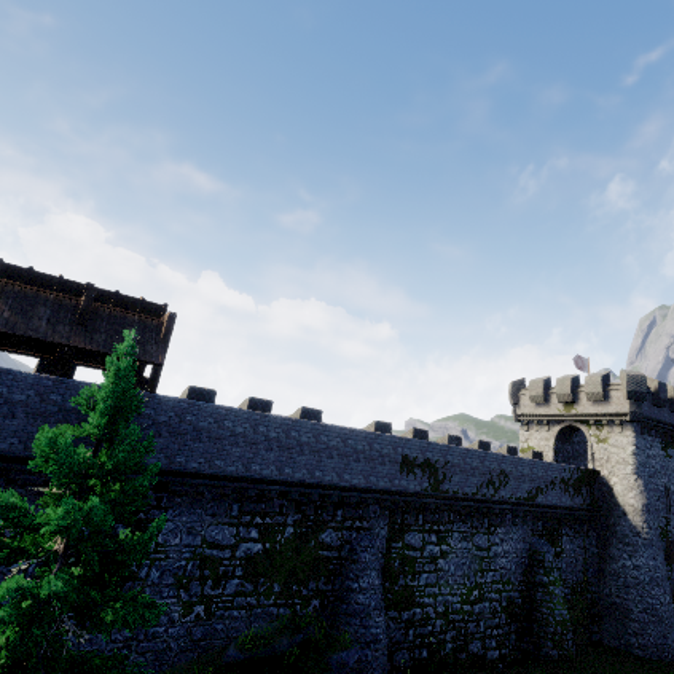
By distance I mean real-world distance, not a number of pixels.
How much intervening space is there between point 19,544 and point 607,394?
35.3 meters

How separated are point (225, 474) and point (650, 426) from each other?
2979cm

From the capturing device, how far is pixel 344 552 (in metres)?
24.3

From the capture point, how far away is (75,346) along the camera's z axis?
749 inches

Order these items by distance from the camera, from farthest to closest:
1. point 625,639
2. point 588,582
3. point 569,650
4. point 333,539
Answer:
point 588,582 → point 625,639 → point 569,650 → point 333,539

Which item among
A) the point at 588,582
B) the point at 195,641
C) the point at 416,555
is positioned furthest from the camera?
the point at 588,582

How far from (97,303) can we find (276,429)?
28.7 feet

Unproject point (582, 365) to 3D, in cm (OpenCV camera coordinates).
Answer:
(2369, 275, 4703)

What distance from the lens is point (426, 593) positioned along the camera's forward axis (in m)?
26.5

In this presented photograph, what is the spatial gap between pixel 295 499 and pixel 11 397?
11.1 m

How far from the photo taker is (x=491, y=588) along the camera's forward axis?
28954mm

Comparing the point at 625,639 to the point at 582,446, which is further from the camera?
the point at 582,446

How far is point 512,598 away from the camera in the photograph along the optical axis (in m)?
29.7

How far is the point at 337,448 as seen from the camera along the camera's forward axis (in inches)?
951

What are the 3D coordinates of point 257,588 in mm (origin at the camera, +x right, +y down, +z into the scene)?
(-2957, 9856, 22054)

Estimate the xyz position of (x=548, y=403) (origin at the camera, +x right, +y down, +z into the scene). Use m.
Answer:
(17.03, 5.29, 39.70)

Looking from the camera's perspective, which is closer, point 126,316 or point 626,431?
point 126,316

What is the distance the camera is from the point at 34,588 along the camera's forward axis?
10.9m

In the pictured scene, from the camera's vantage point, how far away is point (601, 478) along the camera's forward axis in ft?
116

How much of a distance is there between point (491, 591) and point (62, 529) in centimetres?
2463

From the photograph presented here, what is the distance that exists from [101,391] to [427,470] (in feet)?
60.4

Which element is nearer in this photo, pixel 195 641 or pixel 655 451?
pixel 195 641

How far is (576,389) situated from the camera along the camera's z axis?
37.9 meters
